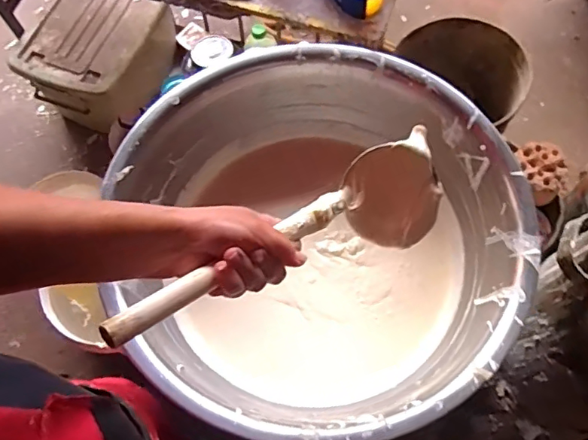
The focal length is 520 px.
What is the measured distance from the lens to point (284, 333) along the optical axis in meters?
0.799

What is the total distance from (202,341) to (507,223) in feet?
1.564

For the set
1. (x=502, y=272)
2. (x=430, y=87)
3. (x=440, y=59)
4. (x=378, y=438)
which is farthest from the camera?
(x=440, y=59)

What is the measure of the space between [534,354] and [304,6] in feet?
2.423

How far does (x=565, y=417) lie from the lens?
0.845m

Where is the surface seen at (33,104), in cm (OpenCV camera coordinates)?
(-82.7, -36.5, 165.9)

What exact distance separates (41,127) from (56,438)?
1567 millimetres

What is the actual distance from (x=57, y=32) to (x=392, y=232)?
130.1cm

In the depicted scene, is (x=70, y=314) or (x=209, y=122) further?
(x=70, y=314)

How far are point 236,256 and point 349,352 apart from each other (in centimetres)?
44.6

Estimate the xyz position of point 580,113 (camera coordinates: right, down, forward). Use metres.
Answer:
(0.907, -0.338, 1.658)

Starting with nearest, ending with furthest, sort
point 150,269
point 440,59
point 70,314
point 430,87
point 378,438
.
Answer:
point 150,269 < point 378,438 < point 430,87 < point 70,314 < point 440,59

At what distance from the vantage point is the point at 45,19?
4.804ft

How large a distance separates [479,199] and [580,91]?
1.180 m

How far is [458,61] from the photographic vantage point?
1.222 m

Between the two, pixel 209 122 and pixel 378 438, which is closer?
pixel 378 438

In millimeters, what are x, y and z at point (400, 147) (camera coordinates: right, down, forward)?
(104, -71, 509)

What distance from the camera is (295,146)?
2.940 feet

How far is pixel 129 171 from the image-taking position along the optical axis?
71.5 cm

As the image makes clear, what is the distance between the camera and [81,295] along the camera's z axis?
94.7cm

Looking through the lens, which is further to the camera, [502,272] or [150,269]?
[502,272]

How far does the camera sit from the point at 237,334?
31.43 inches

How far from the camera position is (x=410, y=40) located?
1.224 metres
